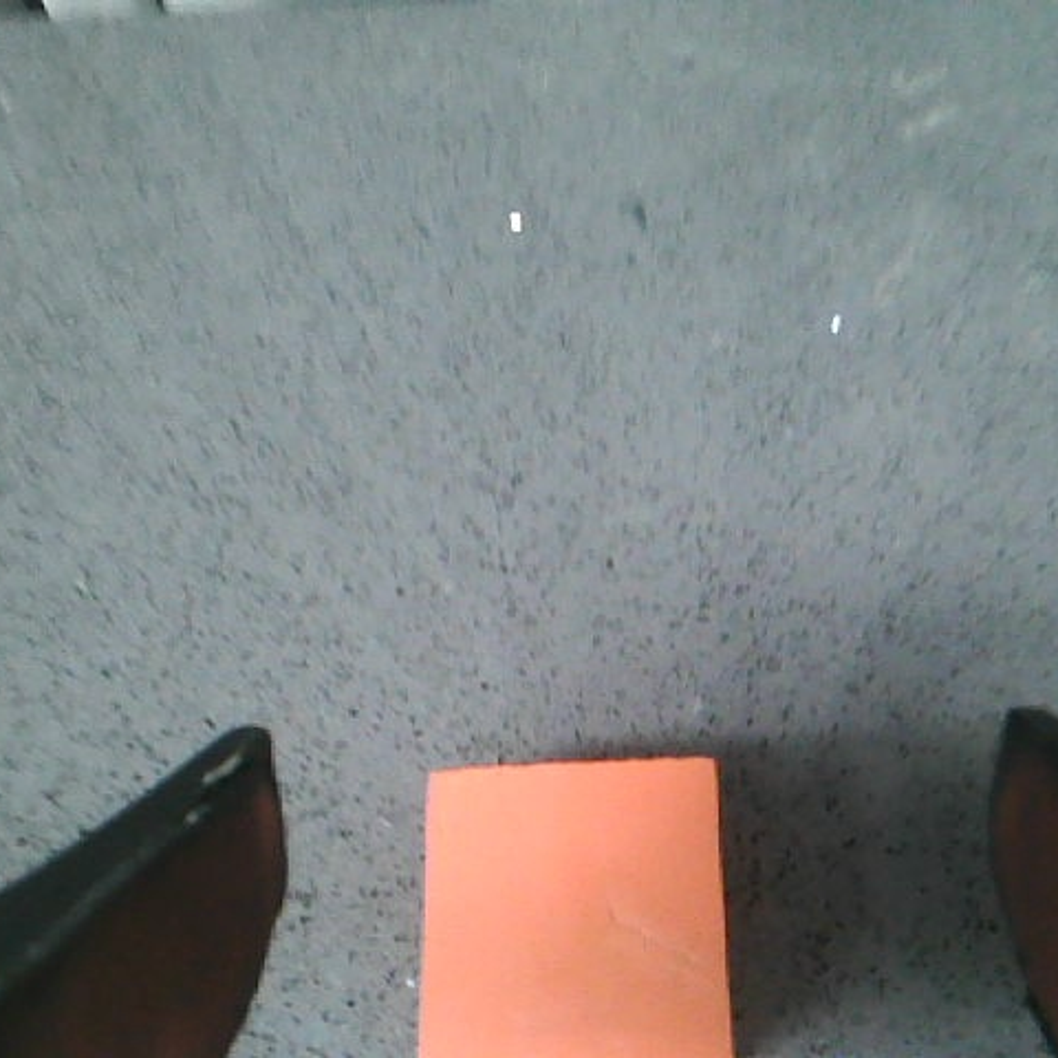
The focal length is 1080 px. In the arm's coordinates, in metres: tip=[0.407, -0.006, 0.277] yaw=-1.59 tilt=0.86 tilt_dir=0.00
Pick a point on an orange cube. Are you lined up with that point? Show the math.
Orange cube: at (576, 882)
Where the gripper would land if lowered straight down: (676, 932)
Offset right in the image ≈ -0.019 m
Offset up in the image ≈ 0.010 m
Image right, in the arm's axes = (cos(yaw), sin(yaw)) = (cos(-1.59), sin(-1.59)) = (-0.019, -1.000)
Image up, in the arm's axes = (-sin(yaw), cos(yaw)) = (1.000, -0.019)
Move = offset right × image right + offset up × image up = -0.019 × (-0.019, -1.000) + 0.010 × (1.000, -0.019) = (0.010, 0.019) m
New position = tip + move = (0.407, -0.006) + (0.010, 0.019) = (0.417, 0.013) m
Length of the move = √(0.010² + 0.019²) = 0.021 m
Lined up (within 0.02 m)? 0.021 ≥ 0.02, so no
